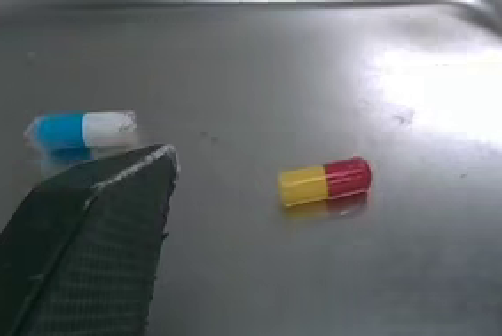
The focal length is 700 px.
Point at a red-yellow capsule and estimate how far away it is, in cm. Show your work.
Pixel: (343, 178)
Opposite edges: (279, 189), (370, 174)
Size in pixels = √((370 - 279)² + (189 - 174)²) = 92 px
True size ≈ 1.9 cm
Distance = focal length · true size / size in pixels = 700 · 1.9 / 92 = 14.5 cm
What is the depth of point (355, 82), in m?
0.169
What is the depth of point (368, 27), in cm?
18.1
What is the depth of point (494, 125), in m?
0.162
